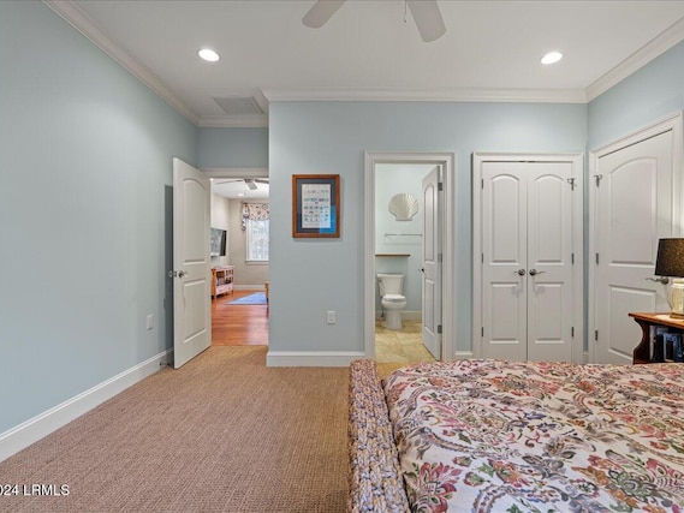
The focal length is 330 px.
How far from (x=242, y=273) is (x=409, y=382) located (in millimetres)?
8681

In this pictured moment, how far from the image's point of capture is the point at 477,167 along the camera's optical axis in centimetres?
312

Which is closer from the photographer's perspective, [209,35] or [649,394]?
[649,394]

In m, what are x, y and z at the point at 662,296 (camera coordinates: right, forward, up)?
(2.37, 2.32, -0.29)

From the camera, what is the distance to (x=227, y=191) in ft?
27.2

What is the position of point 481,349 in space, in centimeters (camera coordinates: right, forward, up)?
(135, 313, -89)

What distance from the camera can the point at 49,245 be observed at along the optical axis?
2.08m

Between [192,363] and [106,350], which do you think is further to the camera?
[192,363]

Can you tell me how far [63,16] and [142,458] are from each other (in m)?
2.70

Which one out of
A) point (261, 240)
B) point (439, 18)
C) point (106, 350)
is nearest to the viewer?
point (439, 18)

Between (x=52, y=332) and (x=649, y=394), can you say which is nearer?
(x=649, y=394)

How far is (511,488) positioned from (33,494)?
209 centimetres

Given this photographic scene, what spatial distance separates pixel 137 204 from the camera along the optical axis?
290 cm

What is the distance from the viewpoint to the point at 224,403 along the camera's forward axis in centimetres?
247

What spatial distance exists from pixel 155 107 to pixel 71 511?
9.96ft

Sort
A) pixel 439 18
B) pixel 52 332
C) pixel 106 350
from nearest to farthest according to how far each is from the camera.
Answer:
pixel 439 18 < pixel 52 332 < pixel 106 350

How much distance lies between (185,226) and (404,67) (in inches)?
99.9

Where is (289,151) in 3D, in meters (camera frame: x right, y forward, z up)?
(-0.50, 3.21, 1.01)

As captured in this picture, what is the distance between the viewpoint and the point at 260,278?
930 cm

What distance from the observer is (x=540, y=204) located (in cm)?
309

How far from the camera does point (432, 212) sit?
11.7ft

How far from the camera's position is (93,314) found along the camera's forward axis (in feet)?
7.92

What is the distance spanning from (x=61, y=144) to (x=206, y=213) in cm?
173
